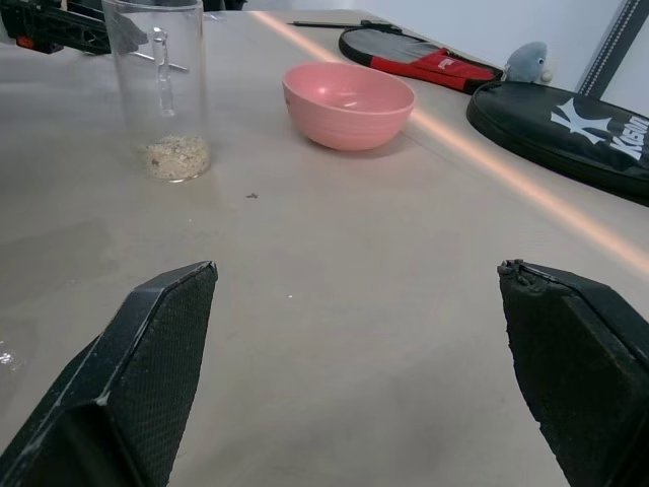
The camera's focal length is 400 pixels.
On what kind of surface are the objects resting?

The objects are resting on a smooth, light grey tabletop.

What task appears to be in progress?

The gripper is open and empty, possibly in preparation for handling the clear container or the pink bowl.

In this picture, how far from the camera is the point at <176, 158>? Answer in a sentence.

The distance from the camera to the point at <176, 158> is 33.1 cm.

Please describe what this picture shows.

The picture shows two black gripper fingers over a light grey table, with a clear container holding a pale granular material, a pink bowl, black and red racket-style cases, and a small blue-grey plush-like object beyond them.

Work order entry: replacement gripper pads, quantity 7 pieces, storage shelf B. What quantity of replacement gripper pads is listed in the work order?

7 pieces

